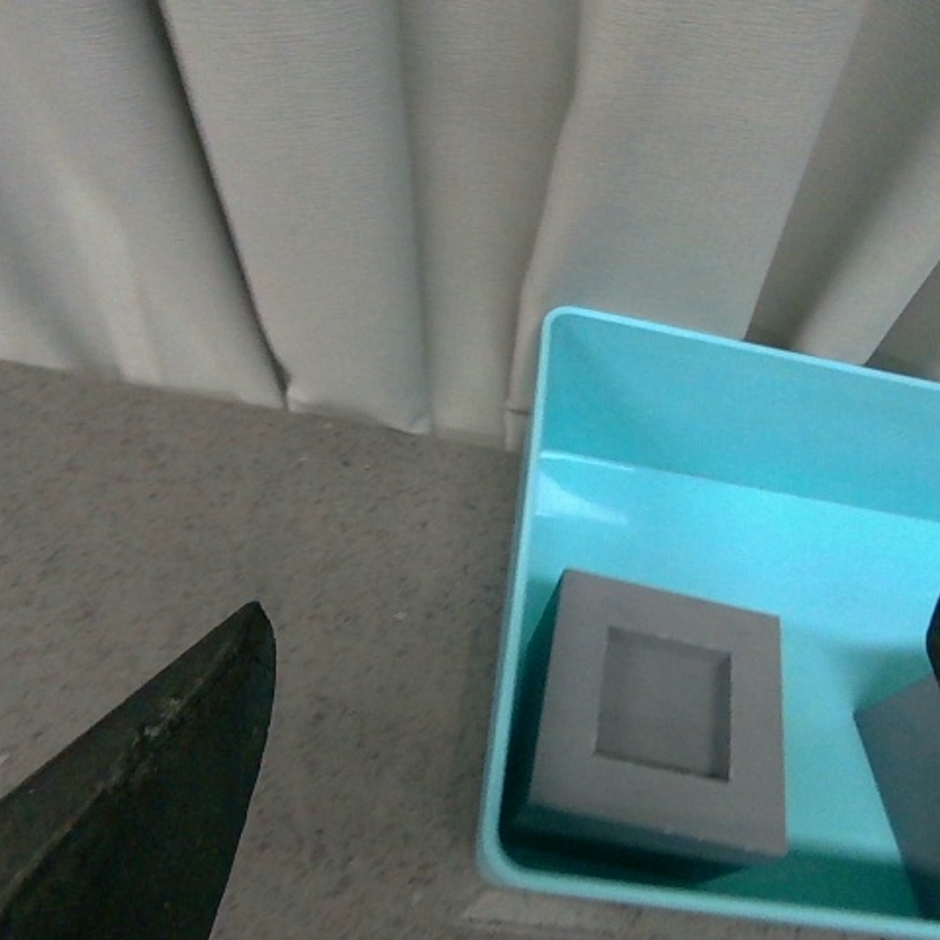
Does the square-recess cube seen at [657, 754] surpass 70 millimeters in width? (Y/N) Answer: Y
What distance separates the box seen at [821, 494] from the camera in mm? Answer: Around 454 millimeters
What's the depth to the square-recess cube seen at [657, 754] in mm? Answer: Around 278 millimeters
